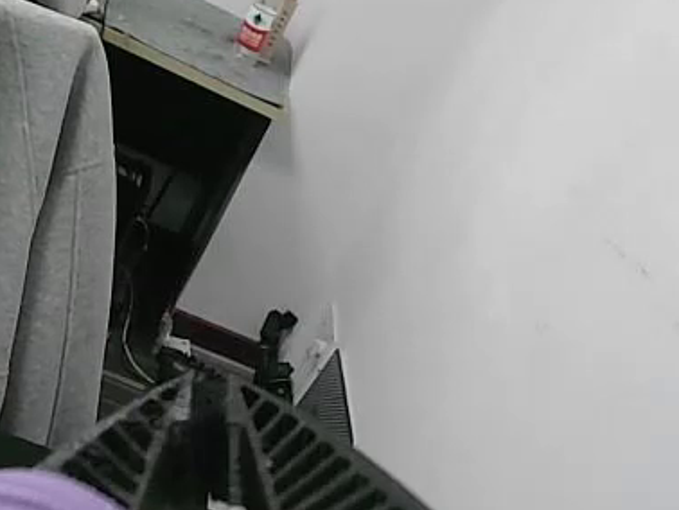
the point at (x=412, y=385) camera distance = 124 centimeters
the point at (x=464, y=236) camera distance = 127 centimeters
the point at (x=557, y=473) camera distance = 86 centimeters
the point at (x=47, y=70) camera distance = 63 centimeters
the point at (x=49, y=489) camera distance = 9 centimeters
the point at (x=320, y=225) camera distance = 184 centimeters
